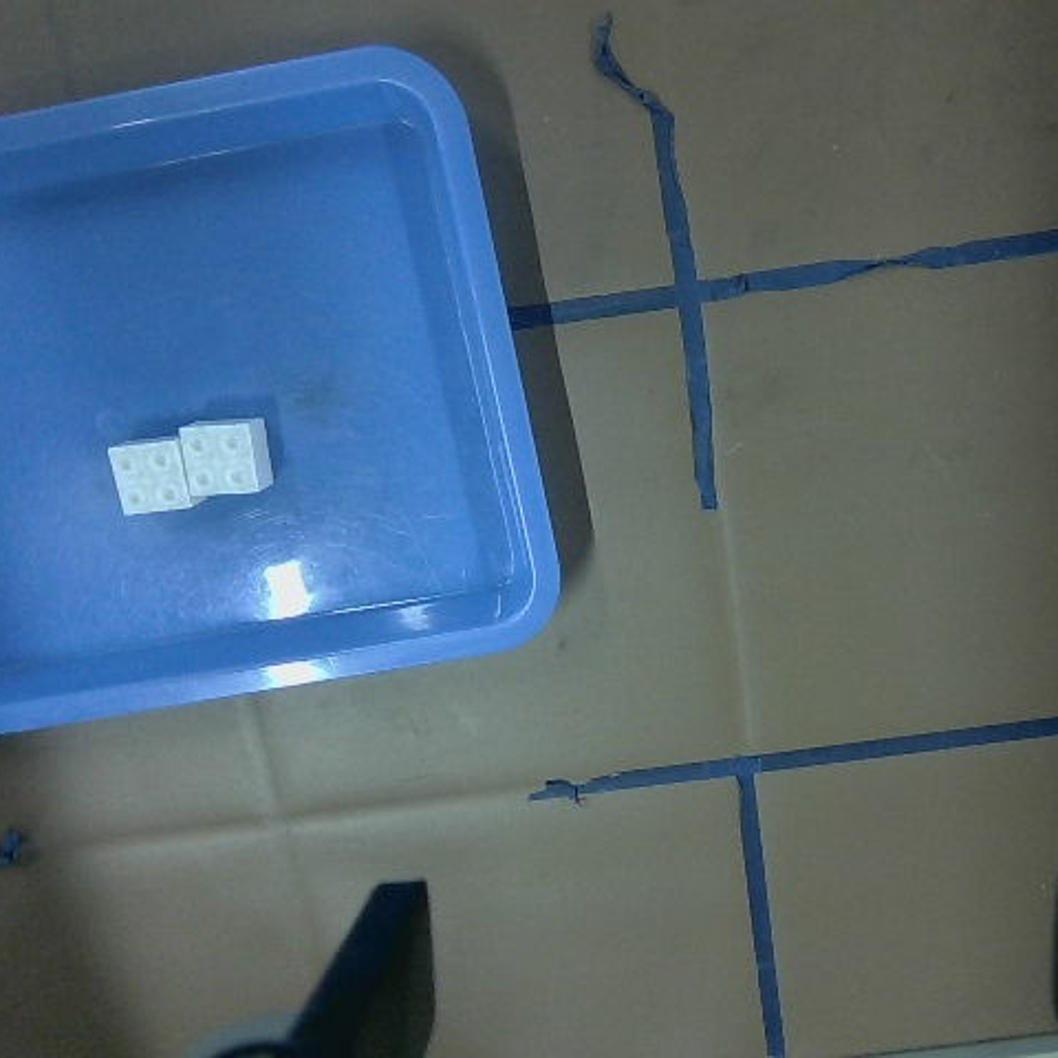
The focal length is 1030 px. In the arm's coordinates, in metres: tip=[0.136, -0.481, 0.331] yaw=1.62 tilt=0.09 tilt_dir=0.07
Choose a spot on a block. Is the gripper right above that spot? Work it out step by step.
Block: at (228, 452)
Going straight down, the gripper lands at: (686, 508)
Gap right in the image ≈ -0.206 m
Gap up in the image ≈ 0.033 m
Image right, in the arm's axes = (cos(yaw), sin(yaw)) = (cos(1.62), sin(1.62)) = (-0.049, 0.999)
Image up, in the arm's axes = (-sin(yaw), cos(yaw)) = (-0.999, -0.049)
Move = gap right × image right + gap up × image up = -0.206 × (-0.049, 0.999) + 0.033 × (-0.999, -0.049) = (-0.023, -0.207) m
Goal = tip + move = (0.136, -0.481) + (-0.023, -0.207) = (0.113, -0.688) m
Length of the move = √((-0.023)² + (-0.207)²) = 0.208 m
Lined up (within 0.02 m)? 0.208 ≥ 0.02, so no
